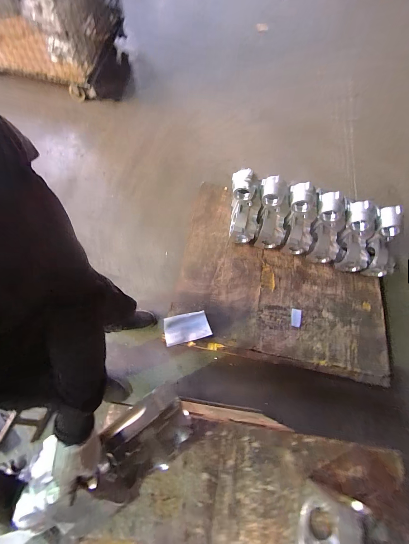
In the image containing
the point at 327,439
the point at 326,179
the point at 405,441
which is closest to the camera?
the point at 327,439

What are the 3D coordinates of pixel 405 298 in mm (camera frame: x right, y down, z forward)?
(1279, 167, 1512)

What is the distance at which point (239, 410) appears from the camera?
1244 millimetres

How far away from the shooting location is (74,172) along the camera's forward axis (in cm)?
175.1

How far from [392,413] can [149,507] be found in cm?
147.1

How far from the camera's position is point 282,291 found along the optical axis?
1.46 m

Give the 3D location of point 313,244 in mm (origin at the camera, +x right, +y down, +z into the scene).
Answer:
(721, -181, 1573)

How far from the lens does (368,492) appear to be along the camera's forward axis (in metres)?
0.76

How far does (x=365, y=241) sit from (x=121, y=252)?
157.6cm

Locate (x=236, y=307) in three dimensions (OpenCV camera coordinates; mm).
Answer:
(188, 212, 1400)

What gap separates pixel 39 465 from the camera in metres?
0.45

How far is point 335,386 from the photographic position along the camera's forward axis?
5.245ft

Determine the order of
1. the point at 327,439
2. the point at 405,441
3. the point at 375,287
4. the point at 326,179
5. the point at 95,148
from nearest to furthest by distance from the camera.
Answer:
1. the point at 327,439
2. the point at 405,441
3. the point at 375,287
4. the point at 95,148
5. the point at 326,179

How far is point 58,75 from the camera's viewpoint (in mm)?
1807

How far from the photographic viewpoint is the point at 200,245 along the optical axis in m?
1.53

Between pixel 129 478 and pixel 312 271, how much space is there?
1396 mm

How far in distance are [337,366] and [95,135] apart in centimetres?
245.9

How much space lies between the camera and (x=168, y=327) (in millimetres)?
1297

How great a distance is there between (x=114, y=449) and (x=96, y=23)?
287.6cm

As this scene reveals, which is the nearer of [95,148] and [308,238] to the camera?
[308,238]

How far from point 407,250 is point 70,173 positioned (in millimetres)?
2394

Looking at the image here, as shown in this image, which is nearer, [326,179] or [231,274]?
[231,274]
